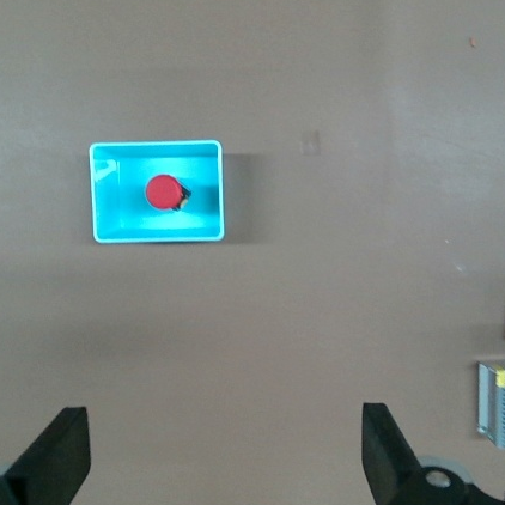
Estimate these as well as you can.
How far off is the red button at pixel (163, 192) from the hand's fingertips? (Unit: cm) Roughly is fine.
37 centimeters
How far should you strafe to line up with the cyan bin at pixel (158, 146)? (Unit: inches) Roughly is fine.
Left 4 inches
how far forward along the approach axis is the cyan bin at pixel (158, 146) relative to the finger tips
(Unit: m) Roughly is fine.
0.38 meters
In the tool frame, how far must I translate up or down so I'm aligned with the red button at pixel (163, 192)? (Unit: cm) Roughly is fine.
Up 9 centimeters
